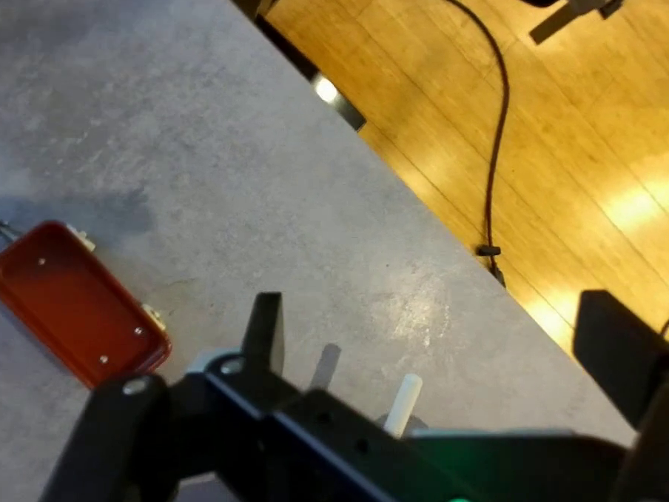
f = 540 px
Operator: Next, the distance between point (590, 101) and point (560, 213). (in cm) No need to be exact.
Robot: 28 centimetres
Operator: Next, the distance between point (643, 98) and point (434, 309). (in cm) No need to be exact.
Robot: 125 centimetres
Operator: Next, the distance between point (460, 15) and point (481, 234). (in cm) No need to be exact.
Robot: 49 centimetres
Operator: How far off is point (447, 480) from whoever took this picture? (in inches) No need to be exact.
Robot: 3 inches
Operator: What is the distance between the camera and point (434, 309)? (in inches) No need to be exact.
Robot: 16 inches
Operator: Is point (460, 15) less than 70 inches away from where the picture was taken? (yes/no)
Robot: Yes
